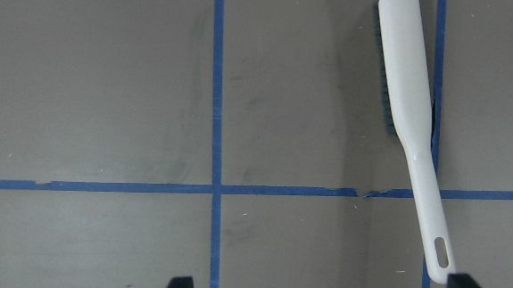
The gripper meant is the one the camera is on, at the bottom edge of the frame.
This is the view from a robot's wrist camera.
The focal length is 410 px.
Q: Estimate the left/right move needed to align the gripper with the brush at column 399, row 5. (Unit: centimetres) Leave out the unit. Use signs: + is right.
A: 9.2
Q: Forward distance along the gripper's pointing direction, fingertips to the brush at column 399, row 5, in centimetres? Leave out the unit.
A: 24.1
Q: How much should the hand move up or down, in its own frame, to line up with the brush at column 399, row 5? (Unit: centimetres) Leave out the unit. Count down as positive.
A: -15.8
